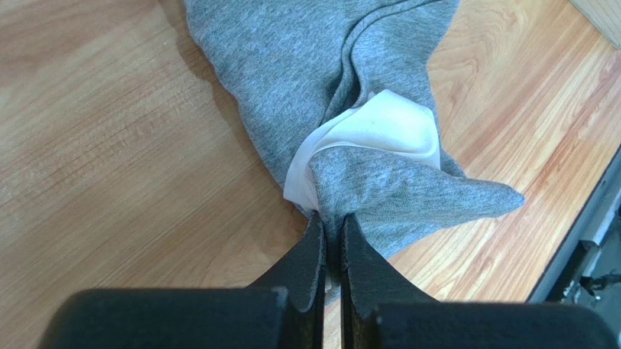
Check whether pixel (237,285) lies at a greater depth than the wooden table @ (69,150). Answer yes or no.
Yes.
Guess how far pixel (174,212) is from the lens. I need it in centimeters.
13.1 centimeters.
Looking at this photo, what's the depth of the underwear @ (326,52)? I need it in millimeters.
138 millimeters.
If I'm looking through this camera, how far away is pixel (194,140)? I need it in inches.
5.2 inches.
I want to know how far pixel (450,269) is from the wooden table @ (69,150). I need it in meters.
0.187 meters.
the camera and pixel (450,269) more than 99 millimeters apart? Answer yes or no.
Yes.
